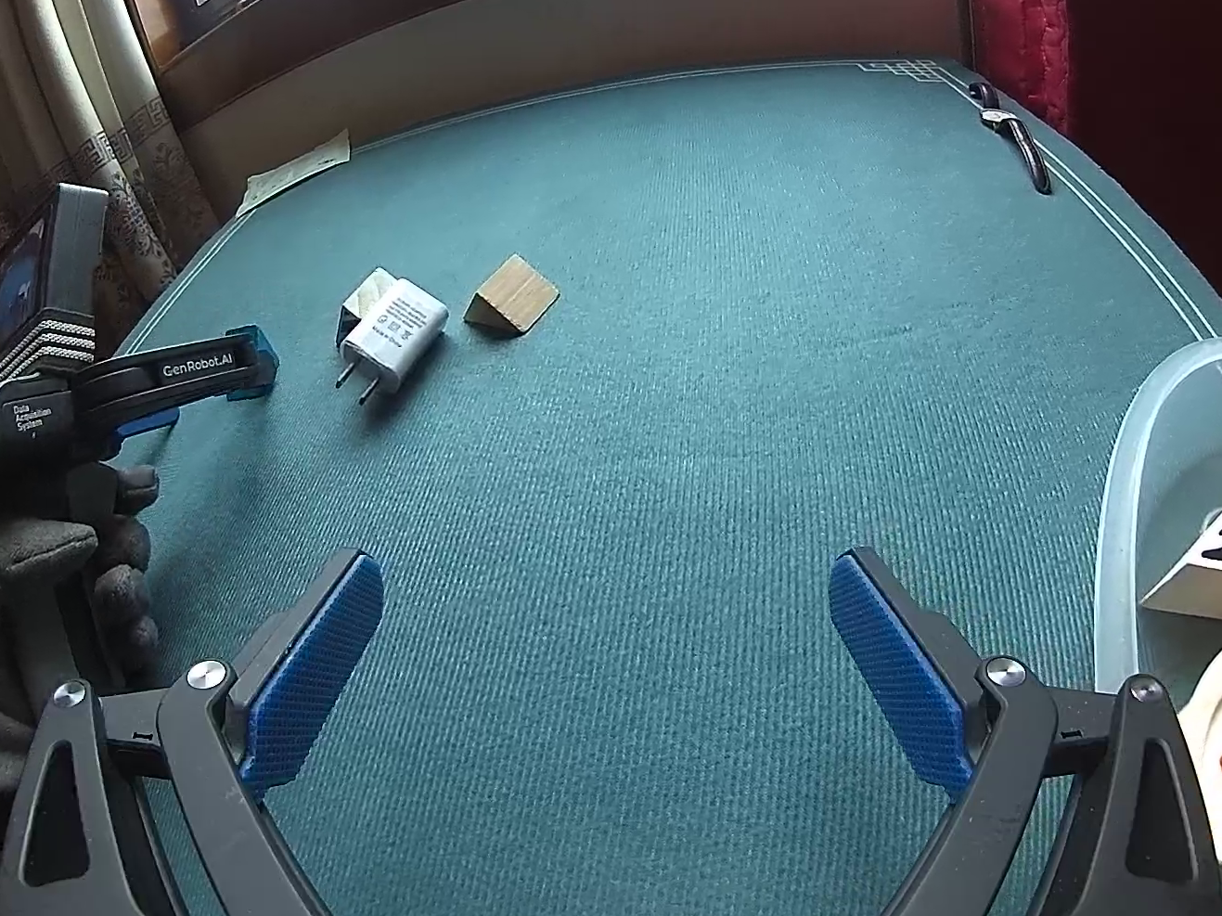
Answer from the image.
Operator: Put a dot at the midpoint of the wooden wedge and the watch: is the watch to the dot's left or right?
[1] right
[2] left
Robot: 1
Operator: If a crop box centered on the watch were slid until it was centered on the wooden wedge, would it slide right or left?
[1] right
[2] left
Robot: 2
